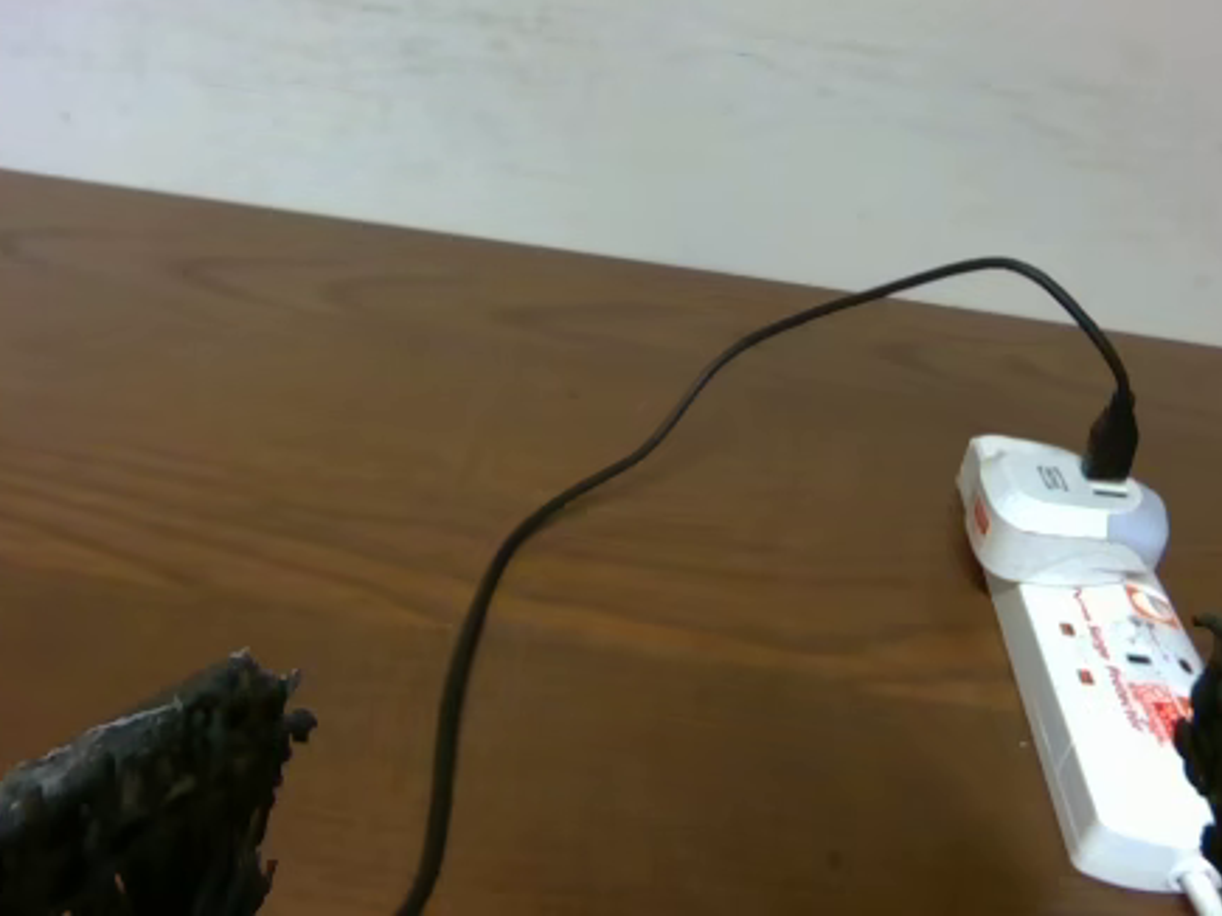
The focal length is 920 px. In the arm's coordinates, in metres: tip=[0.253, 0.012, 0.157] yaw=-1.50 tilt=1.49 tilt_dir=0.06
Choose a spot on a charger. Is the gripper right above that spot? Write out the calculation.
Charger: pixel (1068, 532)
Where the gripper would land: below the image
Offset right in the image ≈ 0.142 m
Offset up in the image ≈ 0.202 m
Image right, in the arm's axes = (cos(yaw), sin(yaw)) = (cos(-1.50), sin(-1.50)) = (0.071, -0.997)
Image up, in the arm's axes = (-sin(yaw), cos(yaw)) = (0.997, 0.071)
Move = offset right × image right + offset up × image up = 0.142 × (0.071, -0.997) + 0.202 × (0.997, 0.071) = (0.211, -0.127) m
Target = tip + move = (0.253, 0.012) + (0.211, -0.127) = (0.464, -0.115) m
Length of the move = √(0.211² + (-0.127)²) = 0.246 m
Lined up (within 0.02 m)? 0.246 ≥ 0.02, so no
